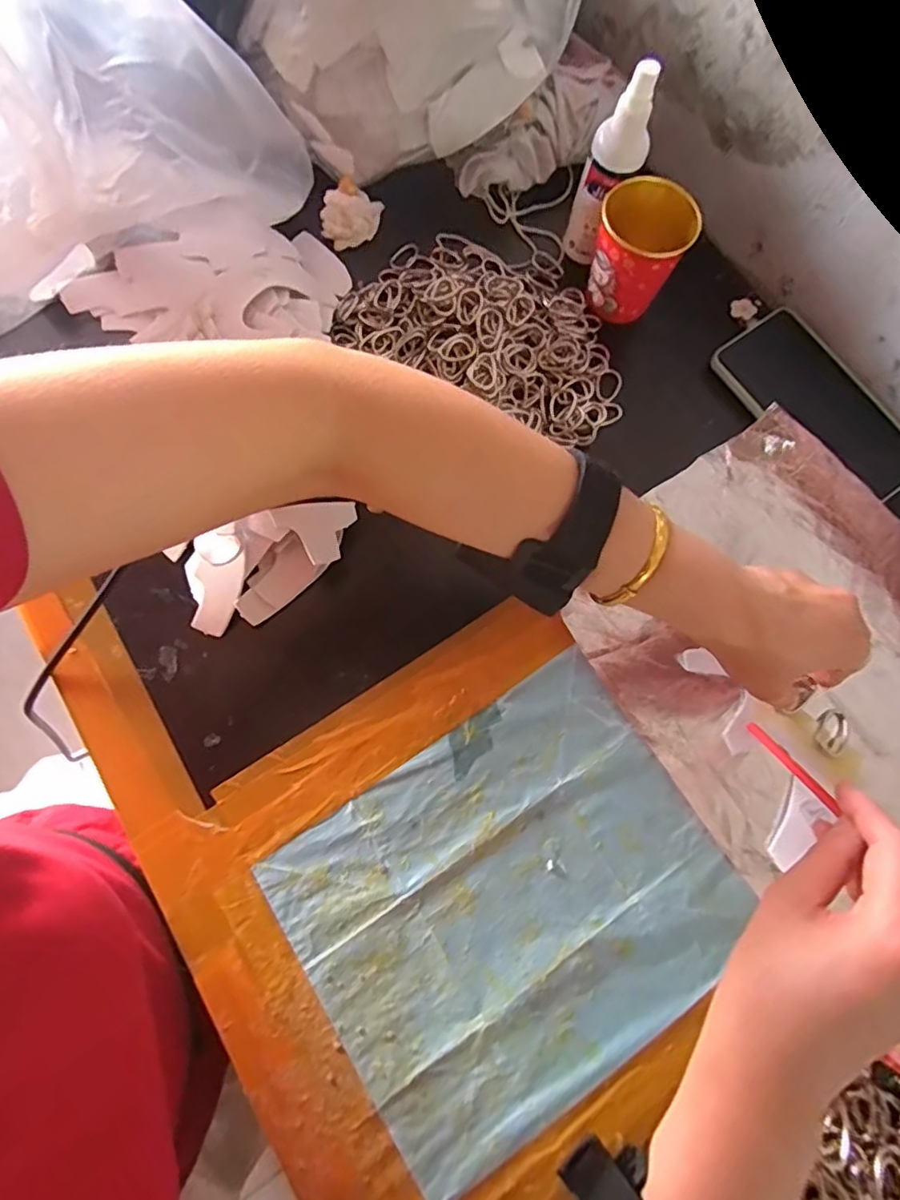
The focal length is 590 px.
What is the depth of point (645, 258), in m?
0.402
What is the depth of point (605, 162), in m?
0.405
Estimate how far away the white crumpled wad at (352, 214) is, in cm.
46.0
